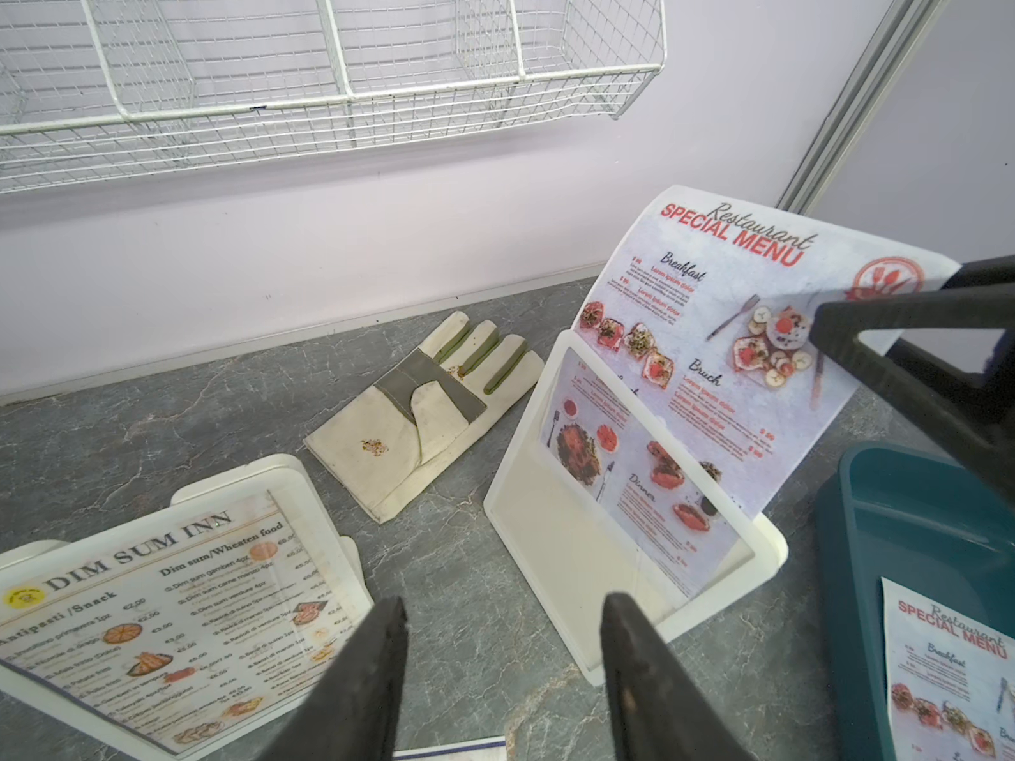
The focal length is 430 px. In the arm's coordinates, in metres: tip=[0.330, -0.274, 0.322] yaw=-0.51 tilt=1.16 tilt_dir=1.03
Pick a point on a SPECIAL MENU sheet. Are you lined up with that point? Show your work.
SPECIAL MENU sheet: at (712, 332)
Spot straight below the gripper: (475, 718)
Error right in the picture ≈ 0.108 m
Error up in the picture ≈ 0.126 m
Picture right, in the arm's axes = (cos(yaw), sin(yaw)) = (cos(-0.51), sin(-0.51)) = (0.873, -0.488)
Picture up, in the arm's axes = (-sin(yaw), cos(yaw)) = (0.488, 0.873)
Move = error right × picture right + error up × picture up = 0.108 × (0.873, -0.488) + 0.126 × (0.488, 0.873) = (0.156, 0.057) m
New position = tip + move = (0.330, -0.274) + (0.156, 0.057) = (0.486, -0.217) m
Distance to move = √(0.156² + 0.057²) = 0.166 m
Lined up (within 0.02 m)? 0.166 ≥ 0.02, so no
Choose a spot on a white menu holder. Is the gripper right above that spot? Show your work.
White menu holder: at (567, 531)
Spot straight below the gripper: (475, 718)
Error right in the picture ≈ 0.064 m
Error up in the picture ≈ 0.097 m
Picture right, in the arm's axes = (cos(yaw), sin(yaw)) = (cos(-0.51), sin(-0.51)) = (0.873, -0.488)
Picture up, in the arm's axes = (-sin(yaw), cos(yaw)) = (0.488, 0.873)
Move = error right × picture right + error up × picture up = 0.064 × (0.873, -0.488) + 0.097 × (0.488, 0.873) = (0.103, 0.053) m
New position = tip + move = (0.330, -0.274) + (0.103, 0.053) = (0.433, -0.221) m
Distance to move = √(0.103² + 0.053²) = 0.116 m
Lined up (within 0.02 m)? 0.116 ≥ 0.02, so no
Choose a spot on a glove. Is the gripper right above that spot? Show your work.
Glove: at (426, 410)
Spot straight below the gripper: (475, 718)
Error right in the picture ≈ -0.060 m
Error up in the picture ≈ 0.260 m
Picture right, in the arm's axes = (cos(yaw), sin(yaw)) = (cos(-0.51), sin(-0.51)) = (0.873, -0.488)
Picture up, in the arm's axes = (-sin(yaw), cos(yaw)) = (0.488, 0.873)
Move = error right × picture right + error up × picture up = -0.060 × (0.873, -0.488) + 0.260 × (0.488, 0.873) = (0.074, 0.256) m
New position = tip + move = (0.330, -0.274) + (0.074, 0.256) = (0.404, -0.018) m
Distance to move = √(0.074² + 0.256²) = 0.266 m
Lined up (within 0.02 m)? 0.266 ≥ 0.02, so no
